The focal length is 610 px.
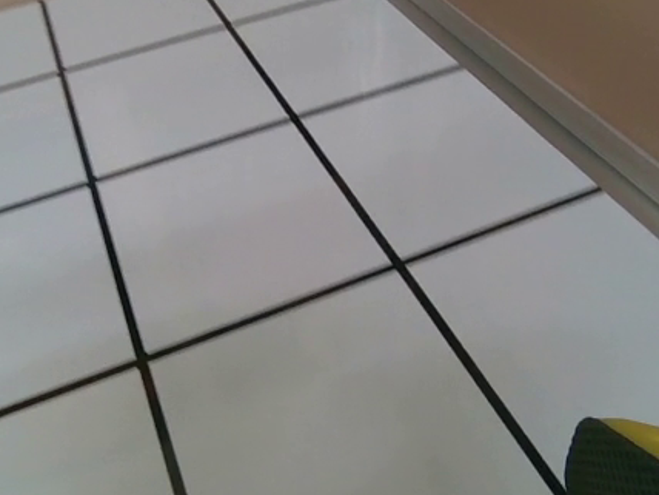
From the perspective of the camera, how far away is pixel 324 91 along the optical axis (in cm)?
30.9

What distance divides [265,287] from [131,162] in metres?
0.099

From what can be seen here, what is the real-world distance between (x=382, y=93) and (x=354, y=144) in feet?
0.136

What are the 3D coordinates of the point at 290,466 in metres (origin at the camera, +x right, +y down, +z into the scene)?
(-0.012, 0.066, 0.184)

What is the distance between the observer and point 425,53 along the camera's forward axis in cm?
33.1

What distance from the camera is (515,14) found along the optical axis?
1.192ft

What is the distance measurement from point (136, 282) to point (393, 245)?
0.101m

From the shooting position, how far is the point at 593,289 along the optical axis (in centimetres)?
22.8

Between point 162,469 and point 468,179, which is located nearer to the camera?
point 162,469

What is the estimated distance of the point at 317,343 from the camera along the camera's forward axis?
0.697ft

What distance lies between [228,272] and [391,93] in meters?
0.133

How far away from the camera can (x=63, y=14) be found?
14.54 inches

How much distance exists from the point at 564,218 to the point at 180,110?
0.184 metres

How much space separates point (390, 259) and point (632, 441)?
0.156m

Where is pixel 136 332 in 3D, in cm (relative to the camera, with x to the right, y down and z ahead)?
(-7.0, 3.1, 21.5)

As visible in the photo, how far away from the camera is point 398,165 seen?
0.892 ft

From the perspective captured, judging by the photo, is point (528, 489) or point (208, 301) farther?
point (208, 301)

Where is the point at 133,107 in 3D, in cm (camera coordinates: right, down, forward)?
(-10.1, -7.2, 30.3)

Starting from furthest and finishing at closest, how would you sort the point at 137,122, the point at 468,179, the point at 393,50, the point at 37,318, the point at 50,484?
the point at 393,50
the point at 137,122
the point at 468,179
the point at 37,318
the point at 50,484

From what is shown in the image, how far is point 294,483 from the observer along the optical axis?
0.181 meters

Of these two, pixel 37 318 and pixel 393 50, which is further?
pixel 393 50

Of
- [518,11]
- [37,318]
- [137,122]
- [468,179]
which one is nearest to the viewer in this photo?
[37,318]

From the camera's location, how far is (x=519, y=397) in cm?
20.0
